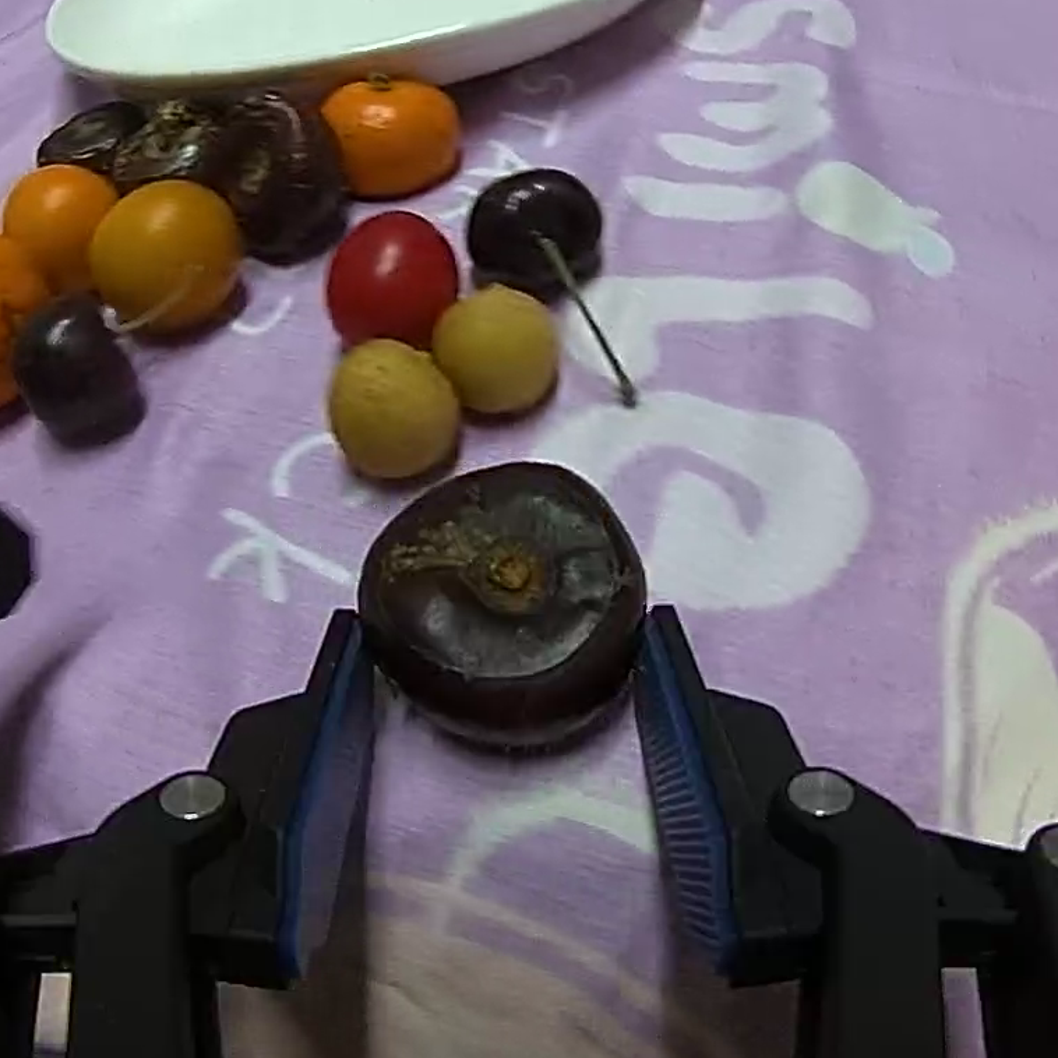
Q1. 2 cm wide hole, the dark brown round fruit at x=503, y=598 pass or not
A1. No

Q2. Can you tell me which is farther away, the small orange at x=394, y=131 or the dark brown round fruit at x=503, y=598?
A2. small orange

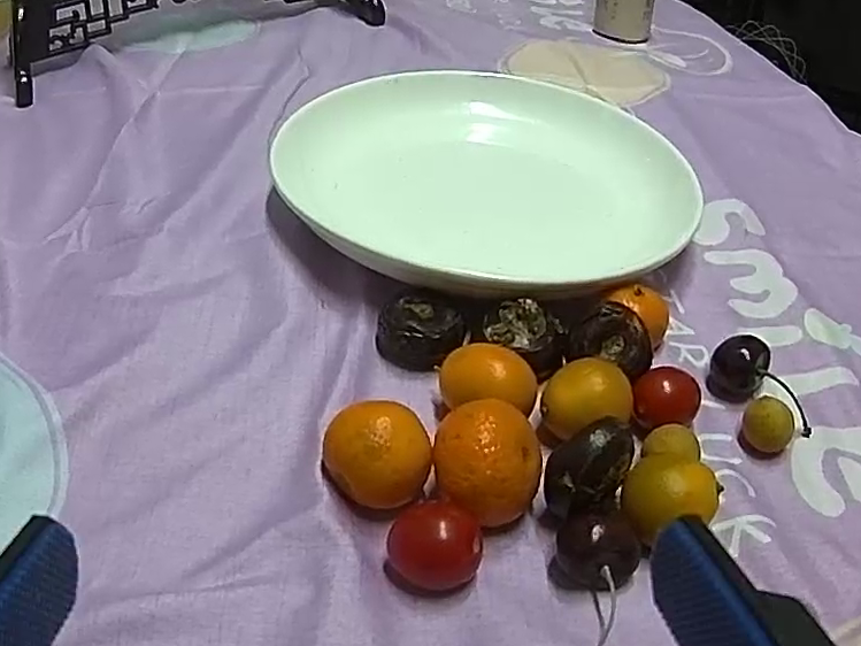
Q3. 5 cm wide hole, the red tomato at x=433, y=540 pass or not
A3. Yes

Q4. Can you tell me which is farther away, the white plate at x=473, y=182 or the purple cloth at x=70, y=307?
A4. white plate

